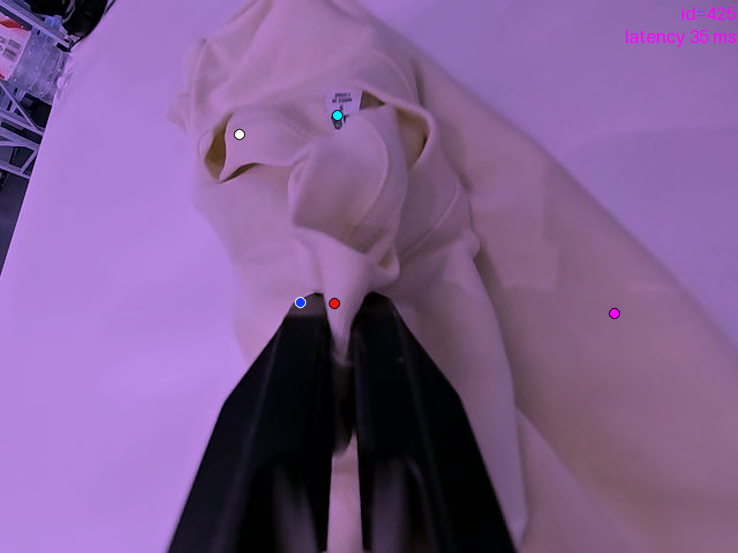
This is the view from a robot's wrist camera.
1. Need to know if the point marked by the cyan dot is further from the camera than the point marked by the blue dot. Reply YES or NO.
YES
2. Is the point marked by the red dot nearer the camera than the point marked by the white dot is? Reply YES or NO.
YES
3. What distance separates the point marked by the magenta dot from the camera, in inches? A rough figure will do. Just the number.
4
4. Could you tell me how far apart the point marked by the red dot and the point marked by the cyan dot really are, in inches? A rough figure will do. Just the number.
4
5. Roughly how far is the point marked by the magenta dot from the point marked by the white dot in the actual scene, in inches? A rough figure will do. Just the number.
6
